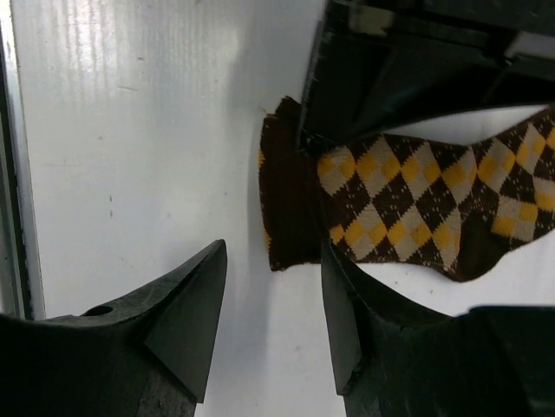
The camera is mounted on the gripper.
How far away does point (392, 250) sit from the point where this was shot?
[A] 0.210 m
[B] 0.053 m
[C] 0.105 m
[D] 0.420 m
[A]
the depth at point (75, 159)?
[A] 0.078 m
[B] 0.160 m
[C] 0.038 m
[B]
I want to know how far point (239, 137) is from point (75, 159).
[A] 0.079 m
[B] 0.252 m
[C] 0.171 m
[D] 0.116 m
[A]
I want to know how far point (460, 188) is from point (199, 59).
[A] 0.170 m
[B] 0.102 m
[A]
Distance between point (90, 303) and point (149, 107) please
[A] 0.469 m
[B] 0.222 m
[C] 0.105 m
[D] 0.993 m
[C]
Say the depth of point (149, 107).
[A] 0.165 m
[B] 0.232 m
[A]
Can you tell how far point (199, 59) is from the camera?
[A] 0.268 m
[B] 0.167 m
[B]
